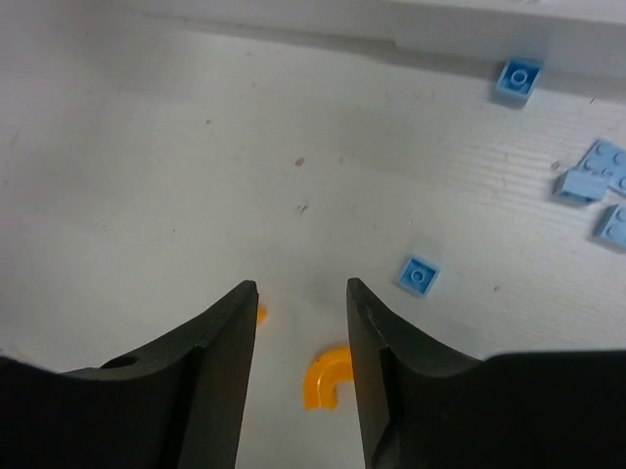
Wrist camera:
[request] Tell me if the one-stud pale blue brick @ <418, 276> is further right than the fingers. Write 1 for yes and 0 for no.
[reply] 1
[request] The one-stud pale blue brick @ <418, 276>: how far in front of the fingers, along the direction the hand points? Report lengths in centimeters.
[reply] 2.8
